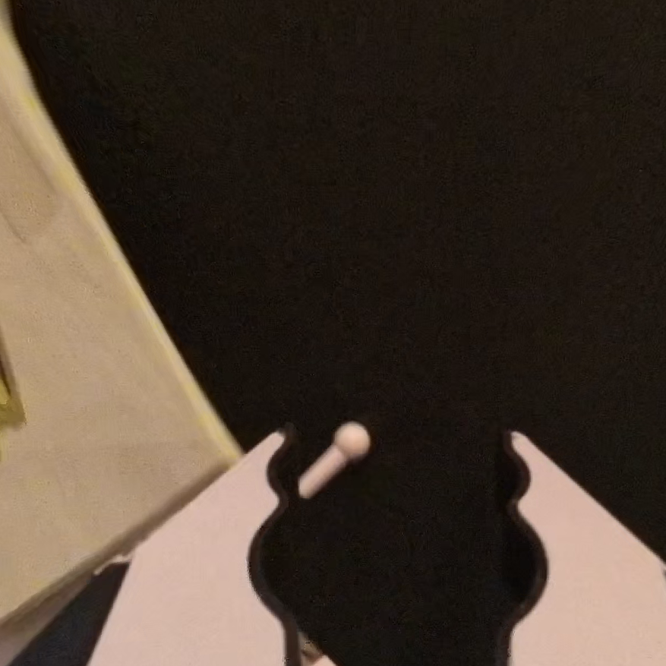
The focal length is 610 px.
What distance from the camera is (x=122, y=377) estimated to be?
158mm

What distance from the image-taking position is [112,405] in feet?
0.53

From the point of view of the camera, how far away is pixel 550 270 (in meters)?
0.14

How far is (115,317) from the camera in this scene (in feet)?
0.52

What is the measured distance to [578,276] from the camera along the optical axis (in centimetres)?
13.9

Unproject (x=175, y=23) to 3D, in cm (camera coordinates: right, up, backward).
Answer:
(-3.5, 6.8, -17.5)

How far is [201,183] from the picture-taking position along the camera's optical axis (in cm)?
18.2

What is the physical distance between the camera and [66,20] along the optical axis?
0.620ft

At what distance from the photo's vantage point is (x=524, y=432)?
6.07 inches

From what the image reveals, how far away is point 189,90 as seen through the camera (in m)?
0.18

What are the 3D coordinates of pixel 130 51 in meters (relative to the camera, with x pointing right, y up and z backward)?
(-0.048, 0.065, -0.183)
